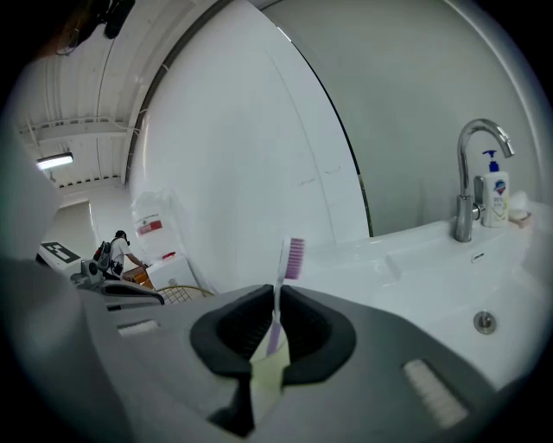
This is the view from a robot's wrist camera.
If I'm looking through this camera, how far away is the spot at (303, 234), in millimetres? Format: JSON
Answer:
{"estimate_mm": 385}
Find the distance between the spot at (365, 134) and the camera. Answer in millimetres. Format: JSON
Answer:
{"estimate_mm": 350}
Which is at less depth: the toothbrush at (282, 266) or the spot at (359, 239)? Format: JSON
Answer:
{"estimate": "toothbrush at (282, 266)"}
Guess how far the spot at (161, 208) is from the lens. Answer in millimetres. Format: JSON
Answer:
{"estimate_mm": 730}
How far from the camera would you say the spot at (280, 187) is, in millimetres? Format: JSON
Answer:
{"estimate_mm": 383}
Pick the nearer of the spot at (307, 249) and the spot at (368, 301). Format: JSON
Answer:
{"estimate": "spot at (368, 301)"}
